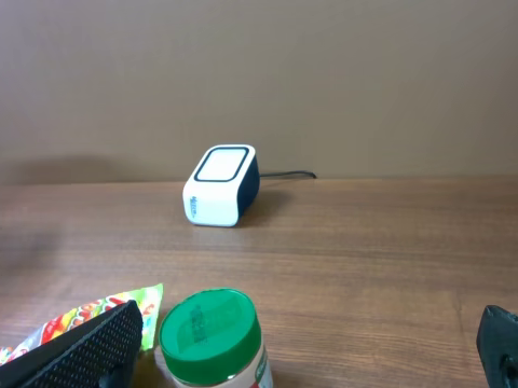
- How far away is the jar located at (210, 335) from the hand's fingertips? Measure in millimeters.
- 153 millimeters
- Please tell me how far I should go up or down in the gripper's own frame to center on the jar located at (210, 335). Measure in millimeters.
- down 104 millimeters
